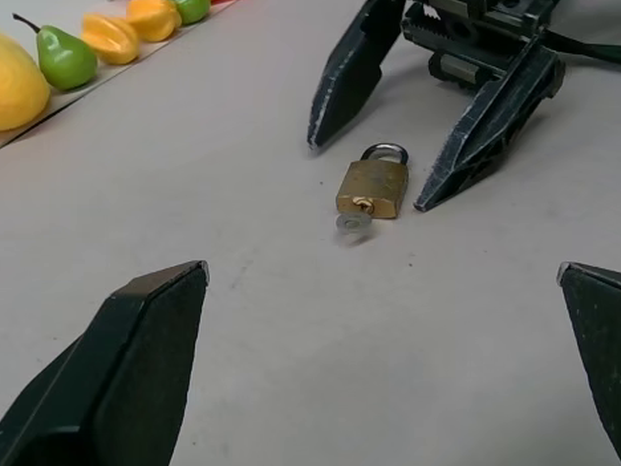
### Which is further off, the surface at [382, 82] or the surface at [516, 420]?
surface at [382, 82]

### what's the real distance the surface at [382, 82] to the surface at [484, 414]
Use millimeters. Leave out the unit.
180

### is the surface at [433, 36] more distant from the lens than the surface at [394, 418]
yes

### Next: the surface at [542, 234] or the surface at [484, 414], which is closer to the camera?
surface at [484, 414]

### What is the distance between the camera and the surface at [398, 422]? Use millimeters. Leave out the unit.
134

